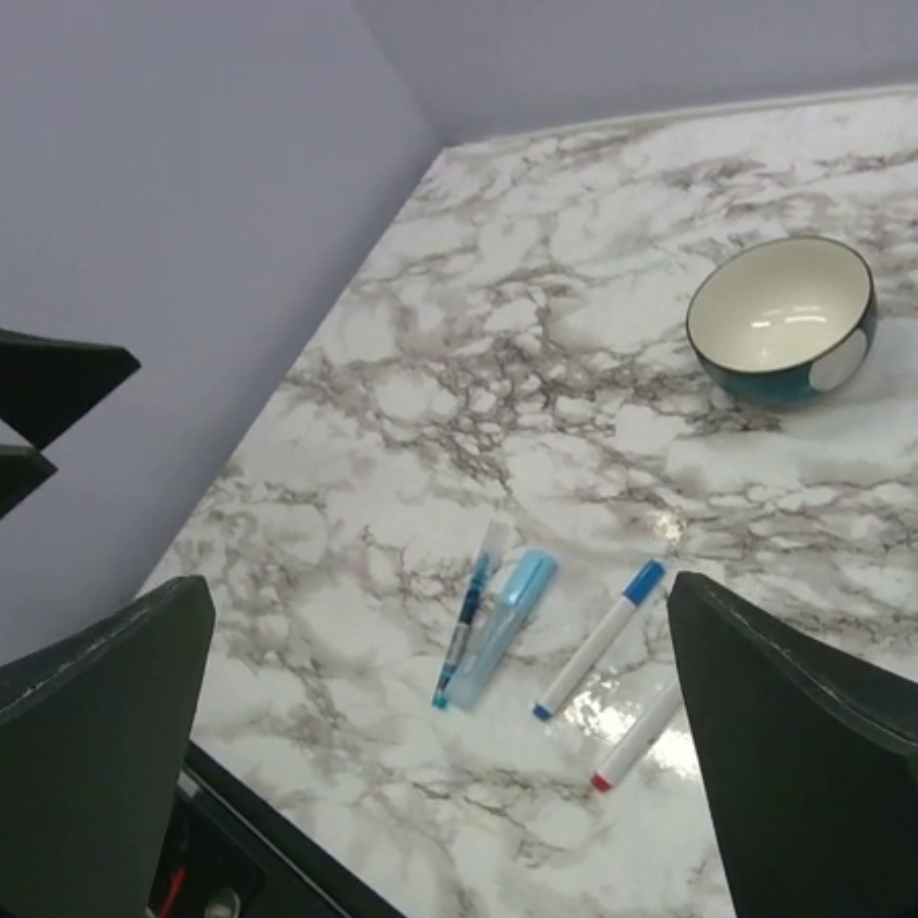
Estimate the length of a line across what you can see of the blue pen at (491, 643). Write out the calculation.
Actual span ≈ 11.7 cm
Edge pixels: (457, 703), (545, 552)
Span in pixels = √((545 − 457)² + (703 − 552)²) = 175 px
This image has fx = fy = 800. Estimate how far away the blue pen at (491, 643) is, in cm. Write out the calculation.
Distance from the camera = focal length × actual span / span in pixels = 800 × 11.7 / 175 = 53.5 cm
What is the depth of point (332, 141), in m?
0.891
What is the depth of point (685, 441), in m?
0.555
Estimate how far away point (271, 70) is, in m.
0.823
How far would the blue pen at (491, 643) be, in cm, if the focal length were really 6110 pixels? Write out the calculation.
Distance from the camera = focal length × actual span / span in pixels = 6110 × 11.7 / 175 = 408.5 cm
